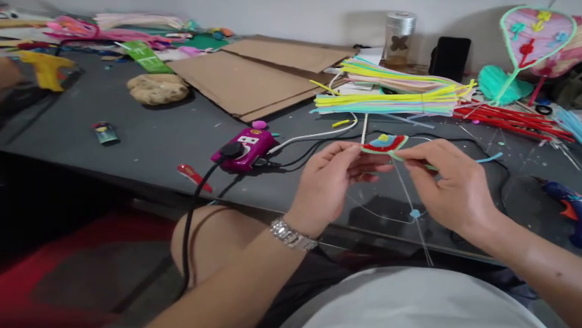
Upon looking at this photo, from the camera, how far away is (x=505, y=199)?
1.029 feet

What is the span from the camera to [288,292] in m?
0.41

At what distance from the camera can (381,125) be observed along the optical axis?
0.46m

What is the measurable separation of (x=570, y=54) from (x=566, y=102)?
140 mm

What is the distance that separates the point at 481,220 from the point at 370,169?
0.495 feet

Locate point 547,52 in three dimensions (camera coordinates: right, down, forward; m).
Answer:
(0.511, -0.303, 0.315)

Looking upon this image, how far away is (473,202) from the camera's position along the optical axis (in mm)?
173

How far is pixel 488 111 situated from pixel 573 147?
19.2cm

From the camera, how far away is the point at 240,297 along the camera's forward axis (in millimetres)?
266

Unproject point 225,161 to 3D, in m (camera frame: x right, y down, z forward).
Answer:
(-0.096, -0.008, 0.450)

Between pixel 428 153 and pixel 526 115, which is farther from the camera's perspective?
pixel 526 115

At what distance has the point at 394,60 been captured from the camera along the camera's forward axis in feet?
1.78

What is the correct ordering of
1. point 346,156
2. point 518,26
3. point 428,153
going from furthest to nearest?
point 518,26
point 346,156
point 428,153

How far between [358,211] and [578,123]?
0.53 m

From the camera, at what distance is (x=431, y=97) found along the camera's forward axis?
413 millimetres

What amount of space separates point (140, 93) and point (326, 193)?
1.754 ft

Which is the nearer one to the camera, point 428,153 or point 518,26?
point 428,153

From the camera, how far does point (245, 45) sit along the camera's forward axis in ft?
2.35

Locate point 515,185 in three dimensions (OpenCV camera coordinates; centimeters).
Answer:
(37.4, 6.0, 32.0)

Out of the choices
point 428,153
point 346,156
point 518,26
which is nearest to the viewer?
point 428,153

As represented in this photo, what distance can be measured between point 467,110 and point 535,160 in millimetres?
193

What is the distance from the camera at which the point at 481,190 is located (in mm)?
175

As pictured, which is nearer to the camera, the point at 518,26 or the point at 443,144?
the point at 443,144
